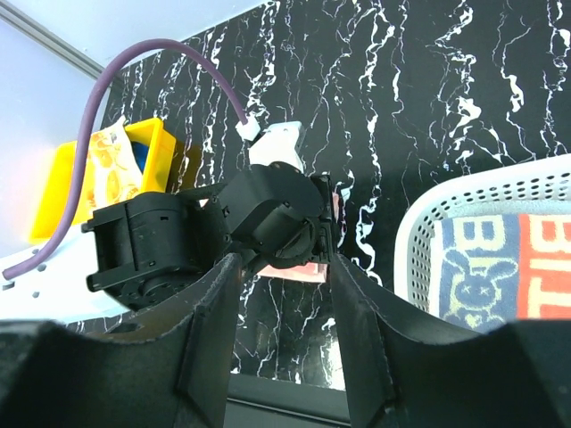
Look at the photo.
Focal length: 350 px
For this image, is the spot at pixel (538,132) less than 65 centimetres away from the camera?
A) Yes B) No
A
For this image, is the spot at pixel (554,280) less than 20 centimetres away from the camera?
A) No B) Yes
A
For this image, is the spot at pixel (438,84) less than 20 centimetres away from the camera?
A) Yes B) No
B
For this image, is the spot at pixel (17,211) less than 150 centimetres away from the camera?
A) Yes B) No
A
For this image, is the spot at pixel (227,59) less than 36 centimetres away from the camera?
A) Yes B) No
B
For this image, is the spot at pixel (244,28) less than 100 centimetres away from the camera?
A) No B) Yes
B
